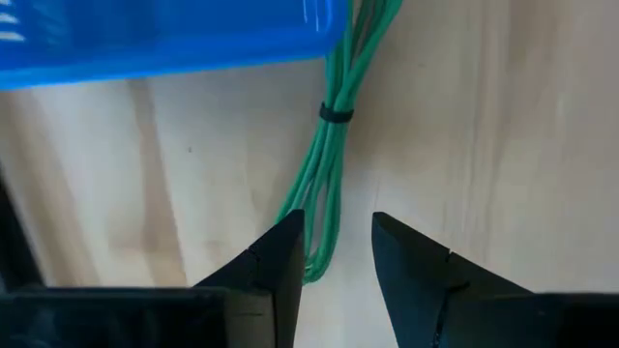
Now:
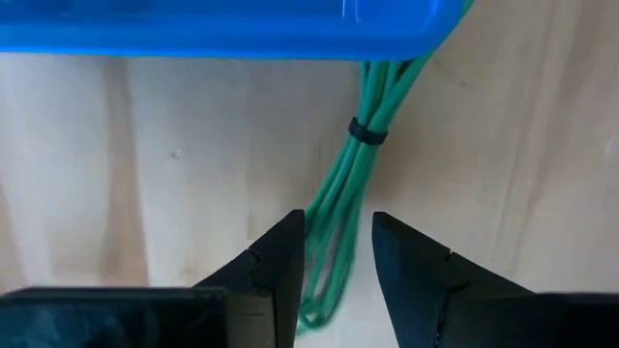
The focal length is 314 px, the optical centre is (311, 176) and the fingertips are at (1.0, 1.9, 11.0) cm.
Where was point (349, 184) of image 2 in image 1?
[325, 157]
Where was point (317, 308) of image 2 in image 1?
[312, 263]
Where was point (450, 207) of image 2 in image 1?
[421, 173]
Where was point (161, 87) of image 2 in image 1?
[174, 96]
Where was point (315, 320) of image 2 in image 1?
[311, 272]
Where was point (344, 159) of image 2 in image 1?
[317, 139]
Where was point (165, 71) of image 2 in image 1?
[176, 82]
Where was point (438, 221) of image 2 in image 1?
[412, 189]
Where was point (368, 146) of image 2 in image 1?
[336, 125]
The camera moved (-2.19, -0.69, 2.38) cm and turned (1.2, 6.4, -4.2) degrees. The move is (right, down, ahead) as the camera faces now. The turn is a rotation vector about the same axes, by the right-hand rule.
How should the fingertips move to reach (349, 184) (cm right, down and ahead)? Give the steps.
In image 1: (325, 157)
Lens distortion: small
Corrected for the turn = (325, 157) rotated by (-1.2, -6.4, 4.2) degrees = (291, 163)
Shift in x = 291 − 349 = -58 px
Pixels from centre = 291 − 311 = -20 px
Depth = (focal length × move right − pixels from centre × move ahead) ÷ shift = (314 × (-2.19) − (-20) × 2.38) ÷ (-58) = (-687.66 − (-47.6)) ÷ (-58) = -640.06 ÷ (-58) = 11.0 cm
Right of the camera = (x − centre x) × depth ÷ focal length = (349 − 311) × 11.0 ÷ 314 = 1.3 cm
Down from the camera = (y − centre y) × depth ÷ focal length = (184 − 176) × 11.0 ÷ 314 = 0.3 cm
Offset = (right, down, depth) − fingertips = (1.3, 0.3, 11.0) − (1.0, 1.9, 11.0) = (0.3, -1.6, 0.0) cm
Would closing now pinch that exact spot? maybe
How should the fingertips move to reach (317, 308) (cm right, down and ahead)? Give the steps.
In image 1: (312, 263)
Lens distortion: small
Corrected for the turn = (312, 263) rotated by (-1.2, -6.4, 4.2) degrees = (270, 269)
Shift in x = 270 − 317 = -47 px
Pixels from centre = 270 − 311 = -41 px
Depth = (focal length × move right − pixels from centre × move ahead) ÷ shift = (314 × (-2.19) − (-41) × 2.38) ÷ (-47) = (-687.66 − (-97.58)) ÷ (-47) = -590.08 ÷ (-47) = 12.6 cm
Right of the camera = (x − centre x) × depth ÷ focal length = (317 − 311) × 12.6 ÷ 314 = 0.2 cm
Down from the camera = (y − centre y) × depth ÷ focal length = (308 − 176) × 12.6 ÷ 314 = 5.3 cm
Offset = (right, down, depth) − fingertips = (0.2, 5.3, 12.6) − (1.0, 1.9, 11.0) = (-0.8, 3.4, 1.6) cm
Would closing now pinch that exact spot? no
